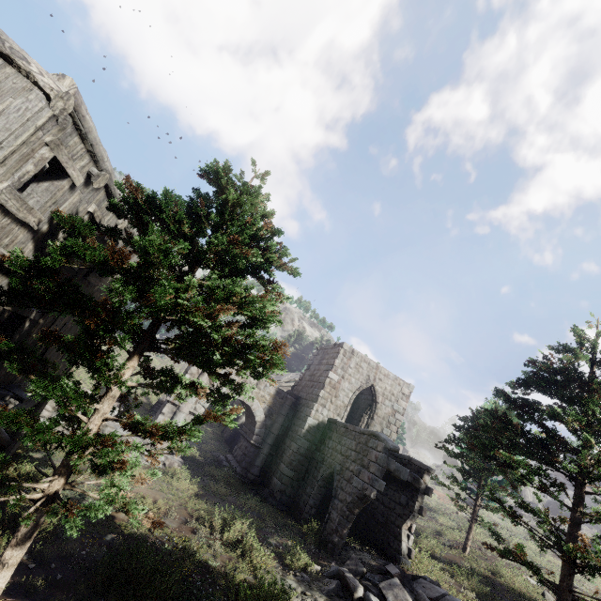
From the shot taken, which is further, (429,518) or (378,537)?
(429,518)

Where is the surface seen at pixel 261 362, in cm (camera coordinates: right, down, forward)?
(-75, 119, 581)

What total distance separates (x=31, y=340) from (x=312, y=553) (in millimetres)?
12079

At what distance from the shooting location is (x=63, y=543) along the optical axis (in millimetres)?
7297

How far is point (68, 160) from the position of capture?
5691 millimetres

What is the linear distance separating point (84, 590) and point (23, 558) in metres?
1.70

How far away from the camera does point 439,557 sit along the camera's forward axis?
15352 mm

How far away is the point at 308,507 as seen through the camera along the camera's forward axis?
1461 cm

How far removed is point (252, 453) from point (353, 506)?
8152 millimetres

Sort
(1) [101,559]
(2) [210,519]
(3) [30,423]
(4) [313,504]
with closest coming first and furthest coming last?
(3) [30,423] < (1) [101,559] < (2) [210,519] < (4) [313,504]

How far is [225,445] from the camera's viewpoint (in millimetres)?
24766

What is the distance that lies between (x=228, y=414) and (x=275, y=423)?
46.5 ft

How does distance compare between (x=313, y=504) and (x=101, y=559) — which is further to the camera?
(x=313, y=504)

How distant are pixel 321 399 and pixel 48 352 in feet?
43.8

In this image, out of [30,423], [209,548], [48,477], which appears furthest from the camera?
[209,548]

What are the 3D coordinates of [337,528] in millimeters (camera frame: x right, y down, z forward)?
(1499, 9200, 12141)

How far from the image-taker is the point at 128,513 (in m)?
5.74

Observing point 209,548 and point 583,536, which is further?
point 209,548

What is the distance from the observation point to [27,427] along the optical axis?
4.61 meters

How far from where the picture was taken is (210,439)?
24.6m

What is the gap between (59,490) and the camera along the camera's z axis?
562cm

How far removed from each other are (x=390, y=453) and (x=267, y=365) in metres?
14.0

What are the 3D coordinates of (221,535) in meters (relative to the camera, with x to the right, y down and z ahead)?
(-2.83, 8.38, 10.71)
